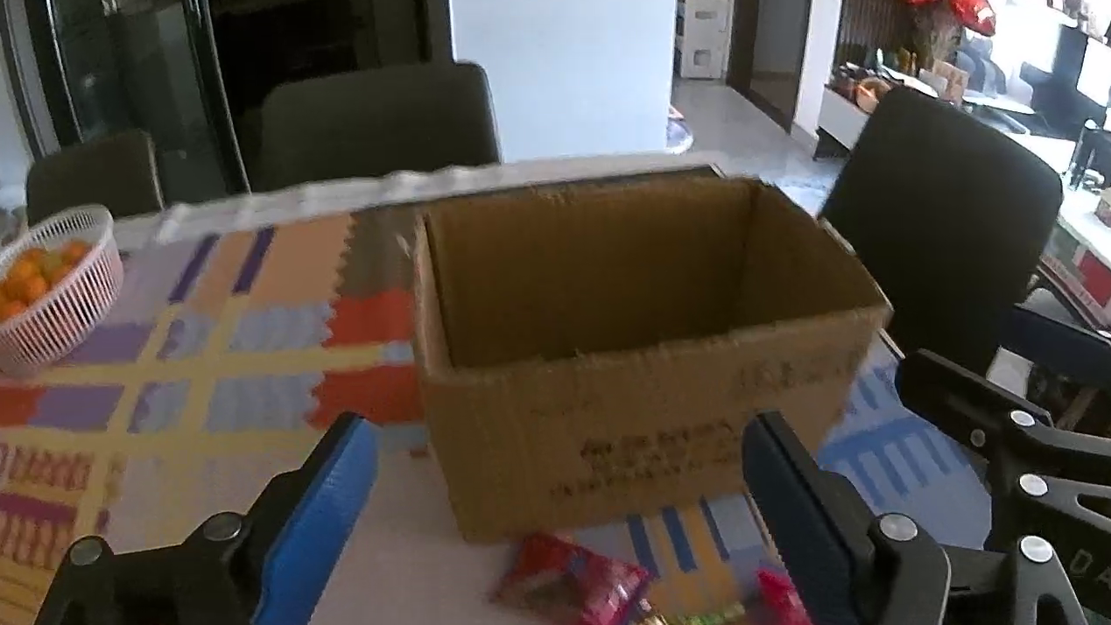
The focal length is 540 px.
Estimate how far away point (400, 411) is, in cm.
37.6
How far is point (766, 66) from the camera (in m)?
3.31
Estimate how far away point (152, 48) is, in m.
1.20
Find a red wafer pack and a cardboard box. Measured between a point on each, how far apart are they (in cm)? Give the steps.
Red wafer pack: at (582, 590), depth ≈ 25.4 cm
Cardboard box: at (601, 337), depth ≈ 39.9 cm
Offset across the image ≈ 12.4 cm
Depth offset = 39.9 - 25.4 = 14.5 cm
Straight-line distance = √(offset across the image² + depth offset²) = √(12.4² + 14.5²) = 19.1 cm
